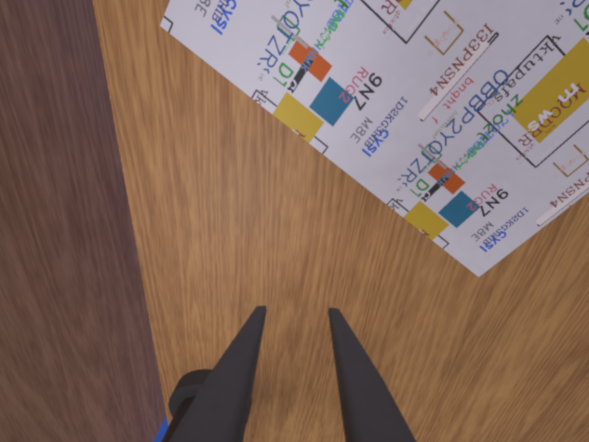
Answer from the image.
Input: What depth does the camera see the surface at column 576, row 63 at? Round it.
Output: 6 inches
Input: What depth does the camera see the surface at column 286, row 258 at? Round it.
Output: 8 inches
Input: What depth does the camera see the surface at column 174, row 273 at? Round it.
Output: 8 inches
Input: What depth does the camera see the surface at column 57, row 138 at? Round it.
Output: 16 inches
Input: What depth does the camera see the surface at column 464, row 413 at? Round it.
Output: 10 inches
